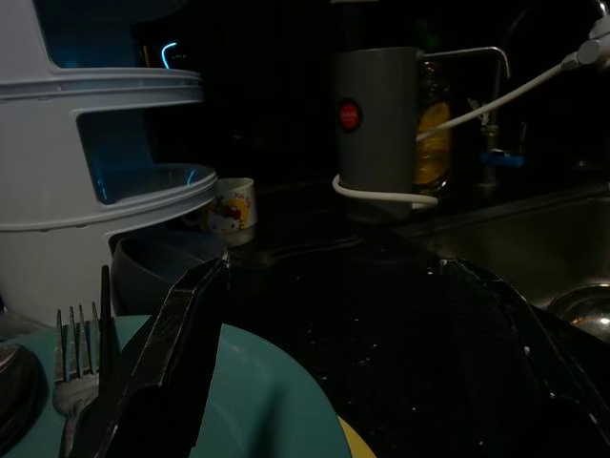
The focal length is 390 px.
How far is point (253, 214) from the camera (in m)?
0.525
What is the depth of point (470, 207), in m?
0.628
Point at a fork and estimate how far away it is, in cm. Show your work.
Position in the image: (77, 379)
Opposite edges: (54, 379), (98, 381)
Apparent size = √((98 - 54)² + (381 - 379)²) = 44 px
Real size ≈ 2.1 cm
Depth = focal length · real size / apparent size = 390 · 2.1 / 44 = 18.6 cm
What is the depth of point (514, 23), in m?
0.636
